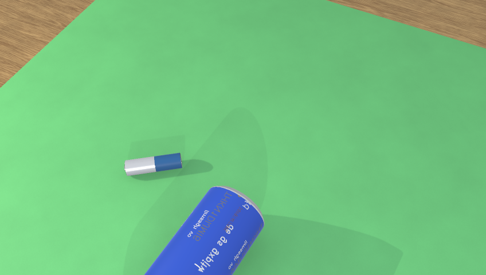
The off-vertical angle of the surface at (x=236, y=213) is 67 deg.
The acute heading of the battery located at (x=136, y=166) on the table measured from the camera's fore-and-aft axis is 81 deg.
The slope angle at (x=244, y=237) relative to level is 59 deg.
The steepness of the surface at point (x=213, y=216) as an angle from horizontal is 6 deg.
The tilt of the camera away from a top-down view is 36 deg.
